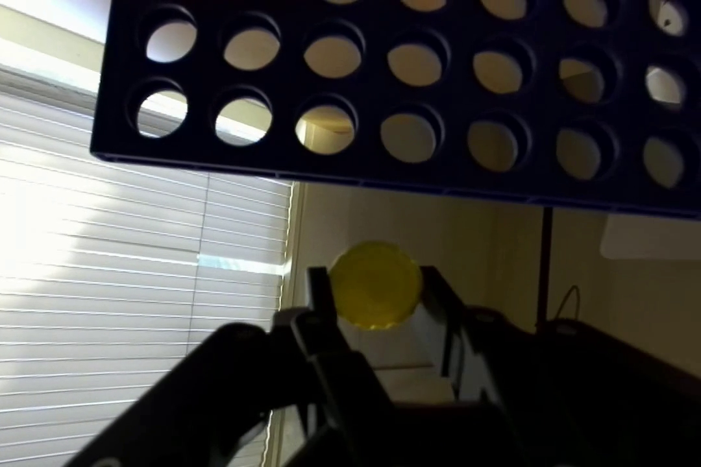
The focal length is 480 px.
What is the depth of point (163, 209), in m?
0.717
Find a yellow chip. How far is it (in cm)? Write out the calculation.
Location: (376, 279)
Edge pixels: (366, 242), (388, 327)
Apparent span = sqrt((388 - 366)^2 + (327 - 242)^2) = 88 px
Actual span: about 2.9 cm
Distance from the camera = focal length * actual span / apparent span = 480 * 2.9 / 88 = 15.8 cm
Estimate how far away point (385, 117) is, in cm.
19.2
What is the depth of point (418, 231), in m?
1.066
